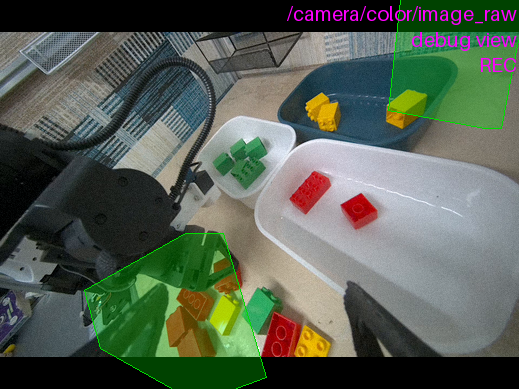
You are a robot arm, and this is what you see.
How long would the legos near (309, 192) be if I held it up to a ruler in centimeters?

6.6 cm.

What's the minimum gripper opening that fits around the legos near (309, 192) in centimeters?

3.7 cm.

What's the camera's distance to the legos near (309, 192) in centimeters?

29.9 cm.

